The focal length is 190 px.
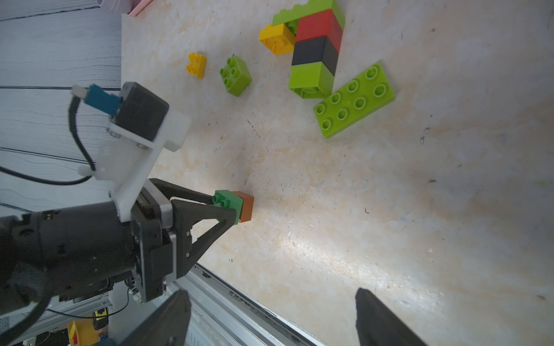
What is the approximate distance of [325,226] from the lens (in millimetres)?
199

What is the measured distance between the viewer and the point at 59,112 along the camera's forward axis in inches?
20.49

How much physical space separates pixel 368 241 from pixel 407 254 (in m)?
0.030

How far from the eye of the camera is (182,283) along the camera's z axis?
0.369 m

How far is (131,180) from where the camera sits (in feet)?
0.479

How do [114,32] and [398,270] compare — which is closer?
[398,270]

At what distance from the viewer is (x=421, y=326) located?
0.153 metres

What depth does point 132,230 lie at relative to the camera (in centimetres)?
14.3

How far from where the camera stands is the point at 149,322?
72mm

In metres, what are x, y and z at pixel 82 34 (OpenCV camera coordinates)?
(-0.519, -0.380, 0.528)

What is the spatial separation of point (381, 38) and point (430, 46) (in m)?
0.037

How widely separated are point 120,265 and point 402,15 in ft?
0.928

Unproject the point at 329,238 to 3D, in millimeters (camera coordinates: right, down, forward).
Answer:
(57, 52, 197)

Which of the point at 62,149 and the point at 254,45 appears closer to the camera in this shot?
the point at 254,45

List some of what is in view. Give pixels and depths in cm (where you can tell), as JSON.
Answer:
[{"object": "green brick", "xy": [225, 202]}, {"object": "long lime brick", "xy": [354, 100], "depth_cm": 16.9}]

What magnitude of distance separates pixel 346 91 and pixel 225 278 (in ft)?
0.938

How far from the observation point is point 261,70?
244mm

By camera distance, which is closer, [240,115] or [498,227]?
[498,227]
